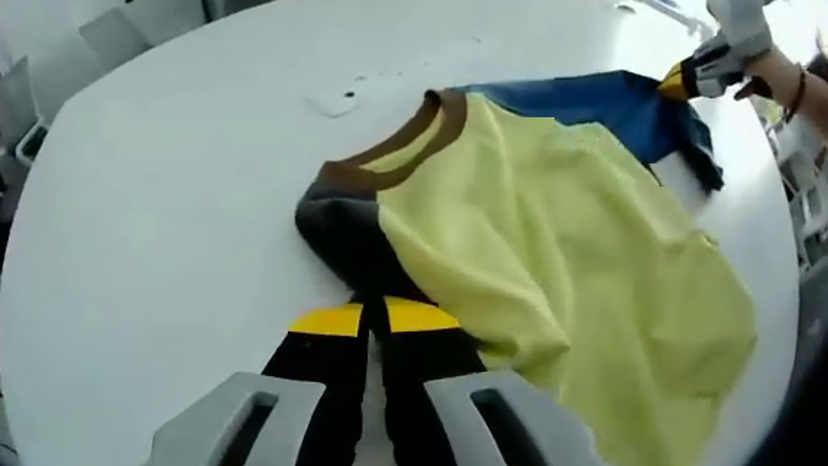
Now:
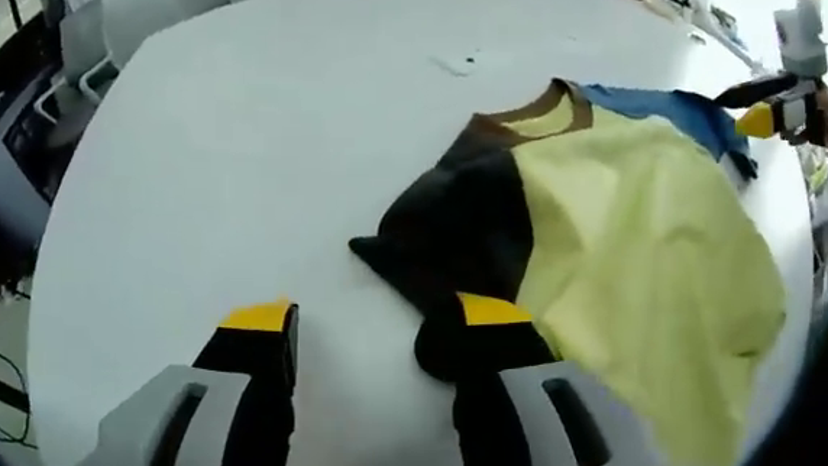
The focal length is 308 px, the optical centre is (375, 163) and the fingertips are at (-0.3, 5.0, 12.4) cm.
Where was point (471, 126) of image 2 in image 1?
[322, 178]
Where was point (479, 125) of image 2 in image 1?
[333, 174]
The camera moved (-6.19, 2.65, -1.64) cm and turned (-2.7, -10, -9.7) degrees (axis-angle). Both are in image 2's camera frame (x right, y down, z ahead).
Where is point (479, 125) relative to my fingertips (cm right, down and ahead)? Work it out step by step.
Same point in image 1: (333, 174)
Lens distortion: small
Corrected for the turn = (333, 174) rotated by (2.7, 10, 9.7) degrees = (387, 157)
Parallax in x = 387 - 479 = -92 px
Pixels from centre = 387 - 375 = 12 px
Depth = (focal length × move right - pixels from centre × move ahead) / parallax = (308 × (-6.19) - 12 × (-1.64)) / (-92) = (-1906.52 - (-19.68)) / (-92) = -1886.84 / (-92) = 20.5 cm
Right of the camera ≈ 7.3 cm
Down from the camera ≈ -2.7 cm
Offset = (right, down, depth) - fingertips = (7.3, -2.7, 20.5) - (-0.3, 5.0, 12.4) = (7.6, -7.7, 8.1) cm
Between the fingers? no
